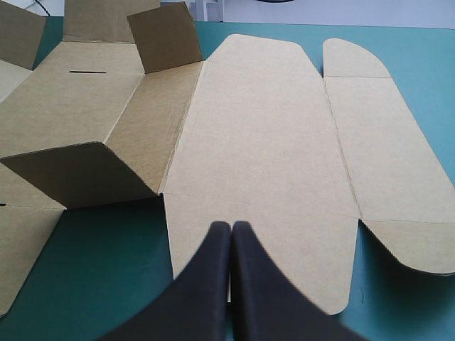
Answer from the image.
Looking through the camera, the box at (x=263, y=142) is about 38.7 cm away.
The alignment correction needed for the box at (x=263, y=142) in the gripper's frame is 3.8 cm to the right and 5.1 cm down.
